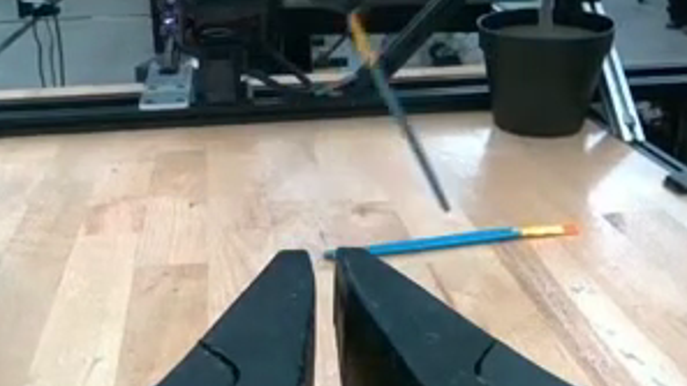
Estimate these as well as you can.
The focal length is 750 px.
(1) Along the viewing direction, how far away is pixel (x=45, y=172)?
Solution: 0.628 m
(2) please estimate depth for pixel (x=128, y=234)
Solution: 0.525 m
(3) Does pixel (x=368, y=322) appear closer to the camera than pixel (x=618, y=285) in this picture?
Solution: yes
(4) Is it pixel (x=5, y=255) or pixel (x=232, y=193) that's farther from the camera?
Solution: pixel (x=232, y=193)
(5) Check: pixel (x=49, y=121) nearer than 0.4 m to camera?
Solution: no
